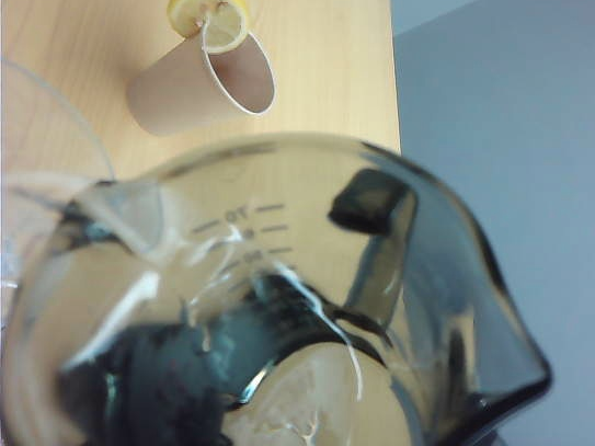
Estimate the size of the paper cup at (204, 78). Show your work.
Physical span ≈ 11.0 cm
Opposite edges: (127, 95), (269, 65)
Span in pixels = √((269 - 127)² + (95 - 65)²) = 145 px
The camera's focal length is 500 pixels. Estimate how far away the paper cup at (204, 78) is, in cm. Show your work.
Distance from the camera = focal length · physical span / span in pixels = 500 · 11.0 / 145 = 37.9 cm
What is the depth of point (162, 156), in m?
0.40
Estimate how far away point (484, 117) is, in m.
2.23
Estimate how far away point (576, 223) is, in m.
1.78
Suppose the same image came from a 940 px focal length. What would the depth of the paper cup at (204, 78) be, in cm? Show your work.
Distance from the camera = focal length · physical span / span in pixels = 940 · 11.0 / 145 = 71.3 cm
